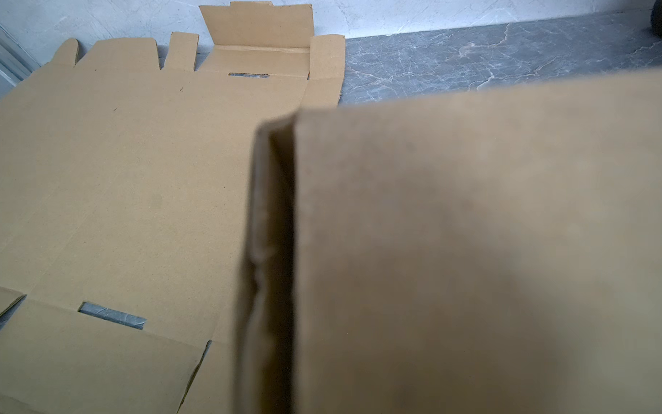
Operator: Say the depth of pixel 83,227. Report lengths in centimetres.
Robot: Its depth is about 21.2 cm.
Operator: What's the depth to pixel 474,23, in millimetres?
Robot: Close to 341 mm.
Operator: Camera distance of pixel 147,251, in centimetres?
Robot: 19.7 cm or so.
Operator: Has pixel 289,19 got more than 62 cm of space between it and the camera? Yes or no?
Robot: no
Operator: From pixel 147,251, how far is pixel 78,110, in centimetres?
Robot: roughly 24.5 cm
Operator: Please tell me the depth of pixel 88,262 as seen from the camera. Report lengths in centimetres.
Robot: Pixel 88,262 sits about 19.5 cm away.
